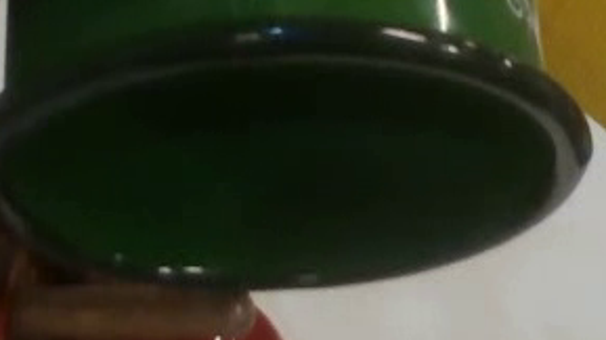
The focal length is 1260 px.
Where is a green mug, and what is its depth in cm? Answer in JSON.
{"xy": [277, 87], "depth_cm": 21.6}
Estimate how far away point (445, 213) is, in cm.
20.9
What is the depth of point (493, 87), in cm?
16.1
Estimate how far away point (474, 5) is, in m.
0.164
